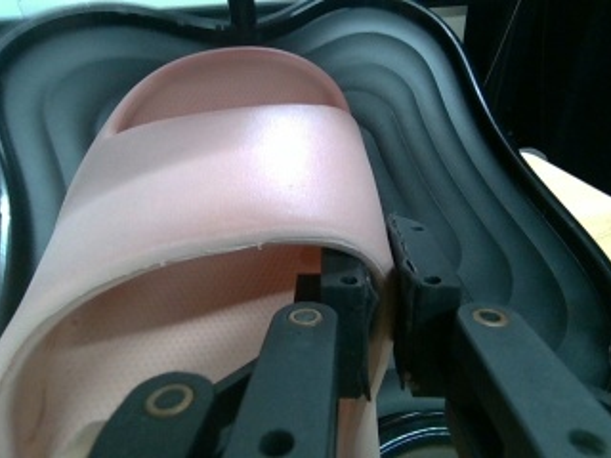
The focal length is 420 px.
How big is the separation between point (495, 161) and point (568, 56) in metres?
1.217

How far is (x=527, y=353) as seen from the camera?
0.059 m

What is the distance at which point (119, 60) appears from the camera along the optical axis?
0.797 ft

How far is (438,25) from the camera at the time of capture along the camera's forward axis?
283 mm

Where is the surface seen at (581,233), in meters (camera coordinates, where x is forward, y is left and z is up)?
(0.215, -0.149, -0.003)

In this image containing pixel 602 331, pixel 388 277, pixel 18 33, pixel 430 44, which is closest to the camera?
pixel 388 277

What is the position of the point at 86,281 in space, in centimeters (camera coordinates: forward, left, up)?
(8.0, 4.1, -1.0)

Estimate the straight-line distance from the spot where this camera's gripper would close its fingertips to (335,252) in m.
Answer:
0.028

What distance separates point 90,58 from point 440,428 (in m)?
0.258

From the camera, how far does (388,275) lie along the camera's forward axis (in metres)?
0.088

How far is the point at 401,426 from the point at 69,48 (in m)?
0.256

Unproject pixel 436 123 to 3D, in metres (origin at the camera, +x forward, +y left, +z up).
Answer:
(0.259, -0.083, 0.067)

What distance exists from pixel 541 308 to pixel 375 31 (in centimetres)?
20.0

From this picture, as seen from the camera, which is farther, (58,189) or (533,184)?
(533,184)

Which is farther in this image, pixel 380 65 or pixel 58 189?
pixel 380 65

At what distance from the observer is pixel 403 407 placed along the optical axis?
0.534 feet

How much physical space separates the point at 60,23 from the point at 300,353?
0.259 m

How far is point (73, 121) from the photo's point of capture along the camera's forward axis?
22.3cm

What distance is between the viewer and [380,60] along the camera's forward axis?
27.1 centimetres

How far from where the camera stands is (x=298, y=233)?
0.270 feet

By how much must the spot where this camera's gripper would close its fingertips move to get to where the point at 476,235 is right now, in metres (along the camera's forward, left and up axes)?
(0.112, -0.079, 0.004)

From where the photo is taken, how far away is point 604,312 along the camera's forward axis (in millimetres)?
201

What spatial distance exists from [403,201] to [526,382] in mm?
190

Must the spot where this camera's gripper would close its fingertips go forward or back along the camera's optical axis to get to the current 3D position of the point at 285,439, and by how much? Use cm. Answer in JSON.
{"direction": "back", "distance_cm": 6.4}

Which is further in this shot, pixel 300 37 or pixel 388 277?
pixel 300 37

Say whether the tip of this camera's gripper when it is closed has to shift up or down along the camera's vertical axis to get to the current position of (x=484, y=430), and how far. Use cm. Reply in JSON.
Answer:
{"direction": "down", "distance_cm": 2.5}

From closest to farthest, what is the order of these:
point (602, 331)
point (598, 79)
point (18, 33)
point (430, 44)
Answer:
point (602, 331) < point (18, 33) < point (430, 44) < point (598, 79)
